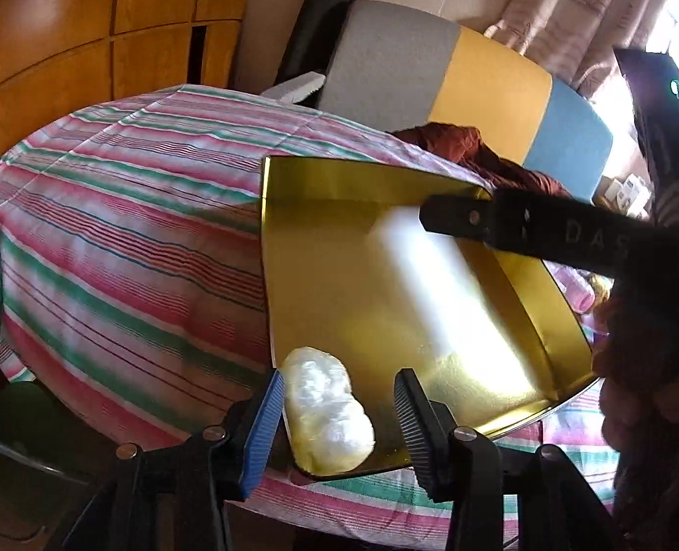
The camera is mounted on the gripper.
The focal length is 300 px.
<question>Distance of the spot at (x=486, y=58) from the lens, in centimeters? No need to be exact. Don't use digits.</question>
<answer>Seventy-five centimetres.</answer>
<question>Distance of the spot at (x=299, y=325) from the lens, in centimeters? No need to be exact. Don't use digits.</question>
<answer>Twenty-two centimetres.</answer>
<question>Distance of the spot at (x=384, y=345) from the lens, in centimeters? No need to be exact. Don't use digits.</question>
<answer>Twenty-three centimetres.</answer>
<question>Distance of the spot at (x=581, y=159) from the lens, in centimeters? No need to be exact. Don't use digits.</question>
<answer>Eighty-three centimetres.</answer>
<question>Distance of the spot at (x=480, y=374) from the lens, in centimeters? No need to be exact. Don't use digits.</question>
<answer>Twenty-three centimetres.</answer>
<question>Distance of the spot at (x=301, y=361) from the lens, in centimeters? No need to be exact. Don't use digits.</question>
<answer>Seventeen centimetres.</answer>
